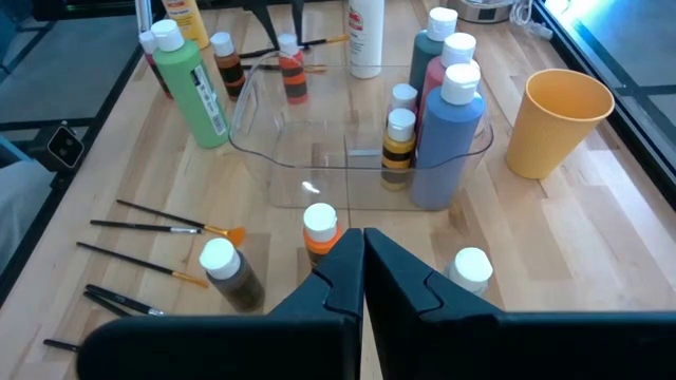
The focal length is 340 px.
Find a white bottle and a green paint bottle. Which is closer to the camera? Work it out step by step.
White bottle: pixel (364, 31), depth ≈ 47.9 cm
Green paint bottle: pixel (176, 56), depth ≈ 36.7 cm
Compare the depths: 36.7 < 47.9
Closer: green paint bottle
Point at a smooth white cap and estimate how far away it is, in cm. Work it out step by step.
Position in the image: (320, 220)
Edge pixels: (320, 203), (320, 242)
Span in pixels = 242 - 203 = 39 px
Physical span ≈ 3.2 cm
Distance from the camera = focal length · physical span / span in pixels = 340 · 3.2 / 39 = 27.9 cm
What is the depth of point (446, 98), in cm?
28.3
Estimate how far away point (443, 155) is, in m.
0.316
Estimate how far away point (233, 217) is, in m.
0.402
